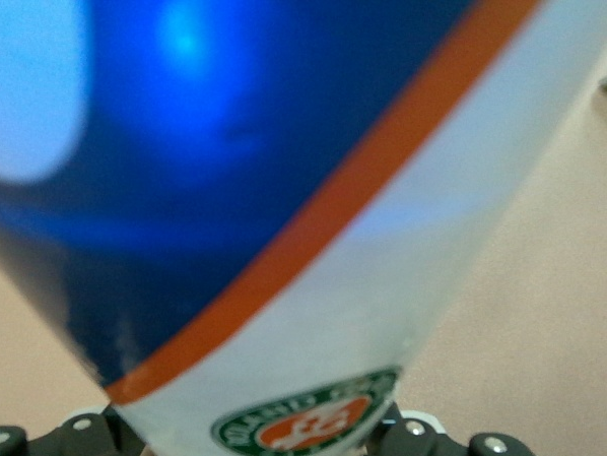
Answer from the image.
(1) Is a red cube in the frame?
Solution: no
